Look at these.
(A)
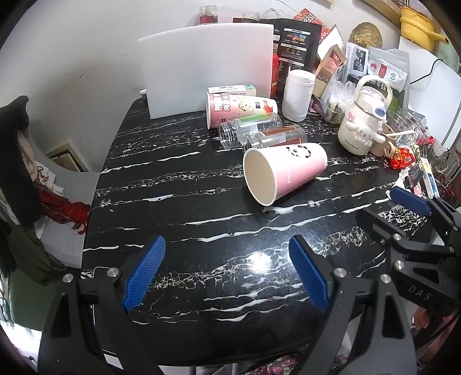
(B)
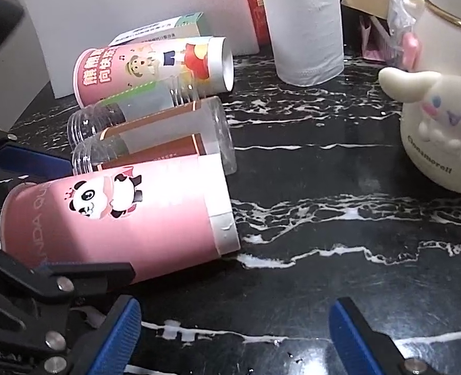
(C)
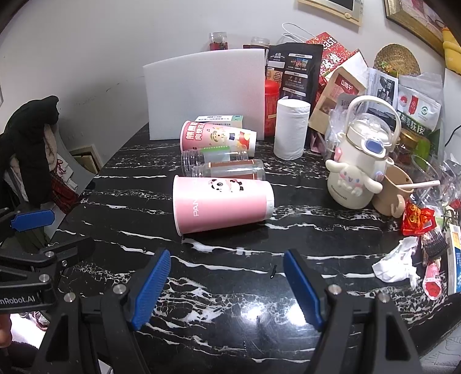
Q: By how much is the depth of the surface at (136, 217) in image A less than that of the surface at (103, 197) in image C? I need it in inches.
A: 3.6
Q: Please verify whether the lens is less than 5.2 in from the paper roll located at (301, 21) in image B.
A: no
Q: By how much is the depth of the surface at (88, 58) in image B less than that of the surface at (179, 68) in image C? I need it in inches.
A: 4.6
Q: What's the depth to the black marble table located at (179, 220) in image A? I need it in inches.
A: 10.9
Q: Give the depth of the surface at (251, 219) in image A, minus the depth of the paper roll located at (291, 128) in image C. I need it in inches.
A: -4.2
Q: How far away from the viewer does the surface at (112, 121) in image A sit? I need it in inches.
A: 25.0
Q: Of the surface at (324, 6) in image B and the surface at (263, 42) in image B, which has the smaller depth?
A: surface at (324, 6) in image B
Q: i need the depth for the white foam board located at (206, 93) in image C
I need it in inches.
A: 17.9
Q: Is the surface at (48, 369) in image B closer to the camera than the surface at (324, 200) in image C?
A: yes
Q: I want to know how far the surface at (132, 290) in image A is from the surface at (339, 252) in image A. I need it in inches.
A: 11.3
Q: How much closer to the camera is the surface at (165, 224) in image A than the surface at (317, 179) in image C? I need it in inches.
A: 4.1
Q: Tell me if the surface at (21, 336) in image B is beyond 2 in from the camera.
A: yes
